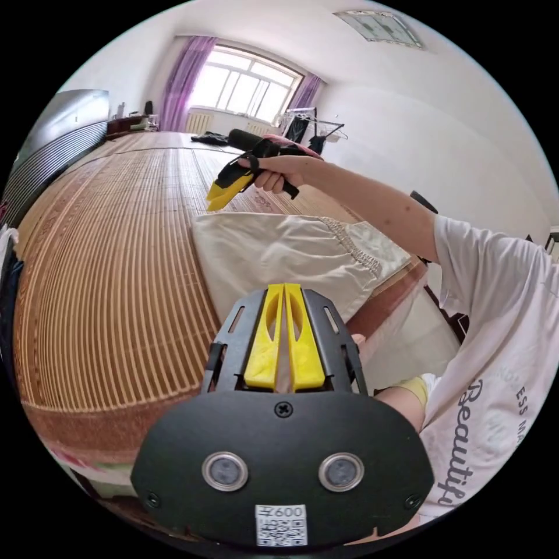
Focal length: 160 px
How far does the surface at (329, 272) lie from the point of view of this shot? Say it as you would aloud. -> nineteen inches
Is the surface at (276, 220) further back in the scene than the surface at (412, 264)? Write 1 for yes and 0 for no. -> 0
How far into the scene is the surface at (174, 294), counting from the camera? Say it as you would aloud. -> twelve inches
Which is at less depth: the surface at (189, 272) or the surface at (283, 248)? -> the surface at (189, 272)
